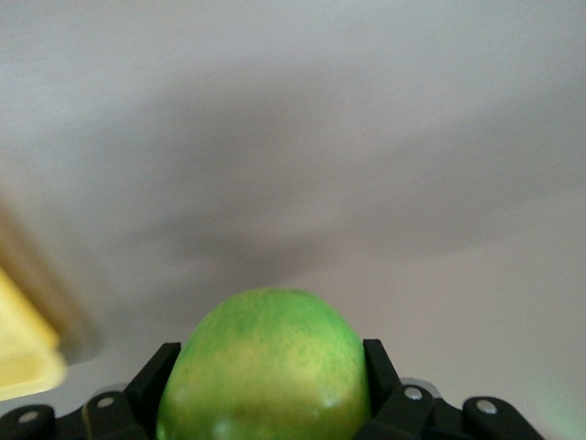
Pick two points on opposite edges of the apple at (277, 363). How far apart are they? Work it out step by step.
Actual span ≈ 6.8 cm
Edge pixels: (176, 363), (364, 363)
Span in pixels = 364 - 176 = 188 px
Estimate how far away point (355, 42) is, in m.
0.206
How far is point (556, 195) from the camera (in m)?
0.254
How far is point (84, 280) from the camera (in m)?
0.292
